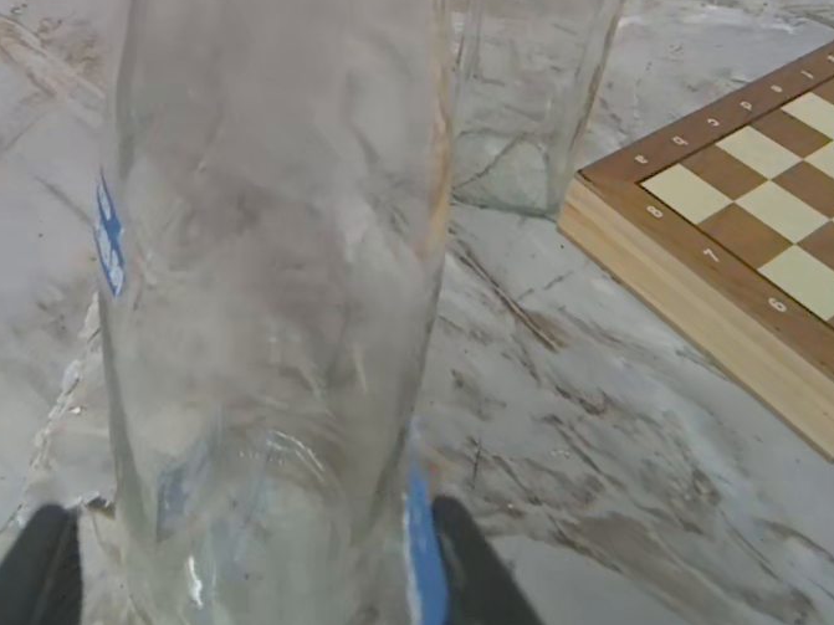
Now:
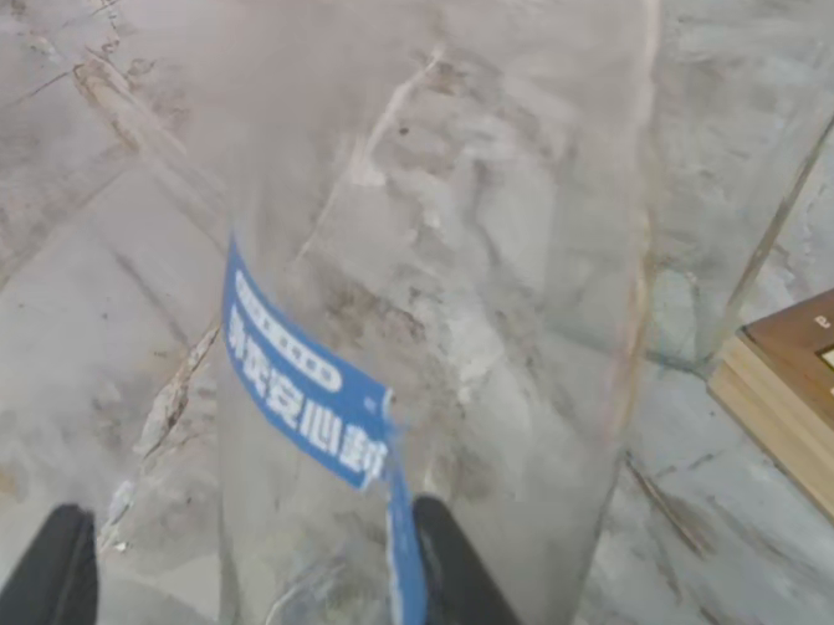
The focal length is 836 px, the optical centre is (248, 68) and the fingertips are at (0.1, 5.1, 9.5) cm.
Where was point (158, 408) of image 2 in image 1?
[95, 301]
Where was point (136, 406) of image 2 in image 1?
[77, 302]
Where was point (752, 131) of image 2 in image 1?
[590, 25]
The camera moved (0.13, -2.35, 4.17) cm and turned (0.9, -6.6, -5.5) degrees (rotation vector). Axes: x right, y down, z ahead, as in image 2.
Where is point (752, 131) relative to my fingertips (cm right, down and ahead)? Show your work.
Same point in image 1: (590, 25)
Lens distortion: small, but non-square pixels can throw off triangulation
Depth by eye ≈ 26.1 cm
Right of the camera ≈ 15.8 cm
Down from the camera ≈ 1.8 cm
From the fingertips = (right, down, depth) − fingertips = (15.8, 1.8, 26.1) − (0.1, 5.1, 9.5) = (15.7, -3.3, 16.6) cm
Between the fingers? no
